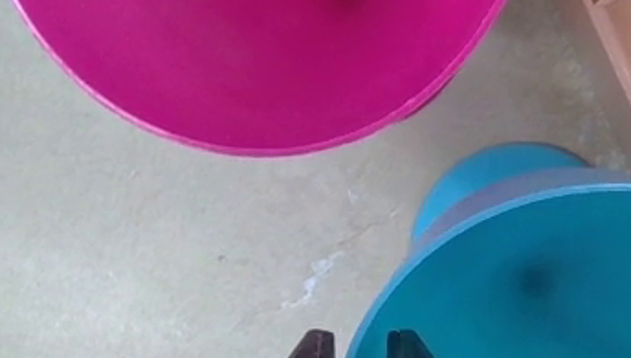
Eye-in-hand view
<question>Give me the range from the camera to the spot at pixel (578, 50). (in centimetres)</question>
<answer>26.7 centimetres</answer>
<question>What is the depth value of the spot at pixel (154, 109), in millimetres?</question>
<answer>128 millimetres</answer>
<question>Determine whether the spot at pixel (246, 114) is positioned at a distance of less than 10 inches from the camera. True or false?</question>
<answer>true</answer>
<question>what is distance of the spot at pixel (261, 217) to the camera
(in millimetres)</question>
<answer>290 millimetres</answer>
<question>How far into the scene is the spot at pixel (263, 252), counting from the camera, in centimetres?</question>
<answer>29.1 centimetres</answer>
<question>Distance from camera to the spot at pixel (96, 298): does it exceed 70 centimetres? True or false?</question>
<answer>false</answer>
